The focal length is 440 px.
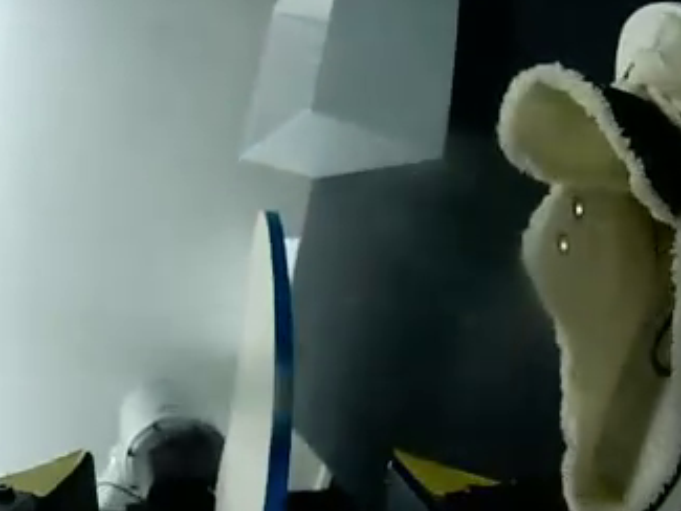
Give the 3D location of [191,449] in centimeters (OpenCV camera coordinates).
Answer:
(-11.1, 14.9, 30.4)

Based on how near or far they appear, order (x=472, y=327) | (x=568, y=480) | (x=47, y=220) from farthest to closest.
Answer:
1. (x=47, y=220)
2. (x=472, y=327)
3. (x=568, y=480)

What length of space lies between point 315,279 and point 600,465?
53.4 cm

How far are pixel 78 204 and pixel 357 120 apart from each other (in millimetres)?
1366

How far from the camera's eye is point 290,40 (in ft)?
2.373

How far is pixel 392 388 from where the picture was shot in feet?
1.389

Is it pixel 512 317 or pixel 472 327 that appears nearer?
pixel 512 317

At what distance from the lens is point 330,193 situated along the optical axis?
69.6cm

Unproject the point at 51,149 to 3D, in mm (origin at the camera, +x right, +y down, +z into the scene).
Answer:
(-1015, -417, 1328)

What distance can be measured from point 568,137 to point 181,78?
5.280ft

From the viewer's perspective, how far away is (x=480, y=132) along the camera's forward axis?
0.375 metres

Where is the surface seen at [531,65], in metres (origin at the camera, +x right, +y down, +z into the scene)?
(0.163, -0.156, 0.319)

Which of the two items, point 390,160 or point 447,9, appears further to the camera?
point 390,160

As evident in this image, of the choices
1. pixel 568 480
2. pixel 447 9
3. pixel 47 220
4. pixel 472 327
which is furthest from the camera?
pixel 47 220

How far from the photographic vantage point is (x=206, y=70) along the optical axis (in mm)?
1516

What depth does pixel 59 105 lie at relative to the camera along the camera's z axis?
52.22 inches

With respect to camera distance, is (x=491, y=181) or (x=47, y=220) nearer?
(x=491, y=181)

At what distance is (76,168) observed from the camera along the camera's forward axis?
1370mm

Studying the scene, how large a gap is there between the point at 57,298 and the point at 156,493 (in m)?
1.450

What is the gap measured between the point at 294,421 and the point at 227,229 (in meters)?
1.071

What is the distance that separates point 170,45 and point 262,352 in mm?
1668

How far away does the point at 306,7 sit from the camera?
66.9cm

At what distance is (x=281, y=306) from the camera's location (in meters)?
0.131
